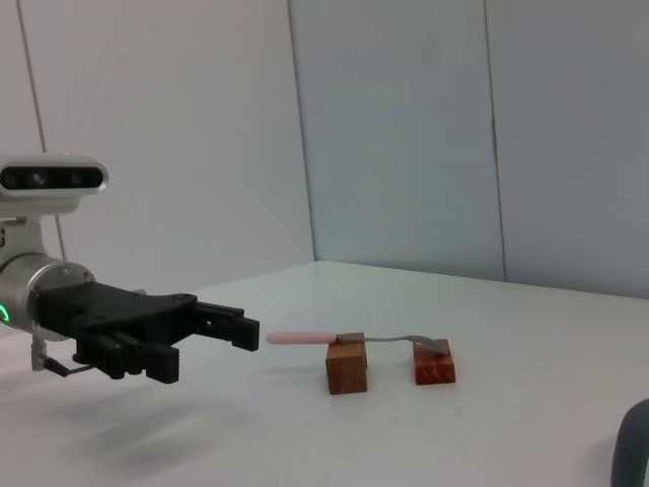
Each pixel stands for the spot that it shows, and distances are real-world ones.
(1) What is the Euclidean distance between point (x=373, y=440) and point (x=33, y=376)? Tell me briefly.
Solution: Around 0.391 metres, point to point.
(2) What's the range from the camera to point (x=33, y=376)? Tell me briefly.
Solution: Roughly 0.618 metres.
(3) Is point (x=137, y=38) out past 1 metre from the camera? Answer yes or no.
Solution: no
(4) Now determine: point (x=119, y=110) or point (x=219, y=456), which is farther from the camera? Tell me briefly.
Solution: The more distant is point (x=119, y=110).
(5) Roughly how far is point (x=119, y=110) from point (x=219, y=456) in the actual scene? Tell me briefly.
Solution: It comes to 0.592 metres.
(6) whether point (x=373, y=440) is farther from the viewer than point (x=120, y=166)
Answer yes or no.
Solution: no
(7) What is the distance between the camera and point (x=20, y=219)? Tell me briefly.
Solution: 0.450 metres.
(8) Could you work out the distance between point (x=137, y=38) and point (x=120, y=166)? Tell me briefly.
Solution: About 0.179 metres apart.
